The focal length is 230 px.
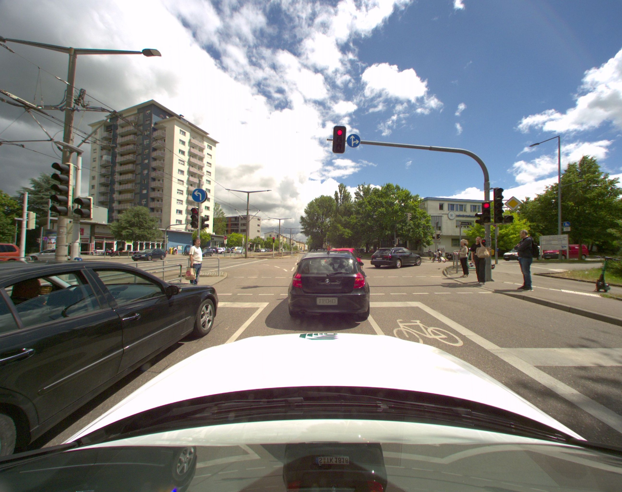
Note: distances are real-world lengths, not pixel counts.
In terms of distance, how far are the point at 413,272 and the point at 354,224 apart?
3279cm

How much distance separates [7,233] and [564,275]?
66553mm

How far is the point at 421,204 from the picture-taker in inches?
1720

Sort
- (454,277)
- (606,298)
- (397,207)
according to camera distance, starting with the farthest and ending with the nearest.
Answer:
(397,207)
(454,277)
(606,298)

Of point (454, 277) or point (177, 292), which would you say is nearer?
point (177, 292)

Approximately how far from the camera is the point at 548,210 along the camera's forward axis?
19.6 meters

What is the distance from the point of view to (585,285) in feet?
33.6

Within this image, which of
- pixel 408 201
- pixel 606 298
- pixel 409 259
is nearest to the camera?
pixel 606 298

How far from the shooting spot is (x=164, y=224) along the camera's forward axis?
62.2 metres

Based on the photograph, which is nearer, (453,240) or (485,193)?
(485,193)

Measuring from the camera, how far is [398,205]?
1476 inches

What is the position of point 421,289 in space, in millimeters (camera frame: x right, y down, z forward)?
(3573, 1506, 7874)

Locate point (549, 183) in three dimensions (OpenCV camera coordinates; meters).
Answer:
(20.70, -5.28, 20.55)

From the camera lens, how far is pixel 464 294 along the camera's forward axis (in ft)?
23.1

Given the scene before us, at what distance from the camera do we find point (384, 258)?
1579 cm

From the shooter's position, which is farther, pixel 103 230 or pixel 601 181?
pixel 103 230

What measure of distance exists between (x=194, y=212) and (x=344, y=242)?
45773mm

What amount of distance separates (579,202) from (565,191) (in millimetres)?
1255

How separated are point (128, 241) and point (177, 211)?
16.5 meters

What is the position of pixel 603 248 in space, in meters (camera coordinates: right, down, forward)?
(55.85, 0.72, 45.16)

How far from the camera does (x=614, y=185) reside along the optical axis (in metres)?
17.2

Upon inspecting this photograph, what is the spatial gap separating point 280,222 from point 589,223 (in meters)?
55.1

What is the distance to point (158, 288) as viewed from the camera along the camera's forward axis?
3.16m
